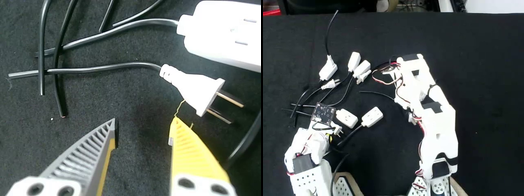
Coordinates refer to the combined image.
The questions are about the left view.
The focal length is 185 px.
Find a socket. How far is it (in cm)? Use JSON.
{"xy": [222, 30], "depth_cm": 10.3}
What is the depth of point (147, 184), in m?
0.133
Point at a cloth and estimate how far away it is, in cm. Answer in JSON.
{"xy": [122, 94], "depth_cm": 14.2}
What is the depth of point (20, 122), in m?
0.177
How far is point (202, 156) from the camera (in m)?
0.090
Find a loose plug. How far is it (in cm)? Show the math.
Pixel: (195, 86)
Endpoints: (195, 111), (205, 75)
Apparent size = √((205 - 195)² + (111 - 75)²) = 37 px
Physical size ≈ 2.2 cm
Depth = focal length × physical size / apparent size = 185 × 2.2 / 37 = 11.0 cm
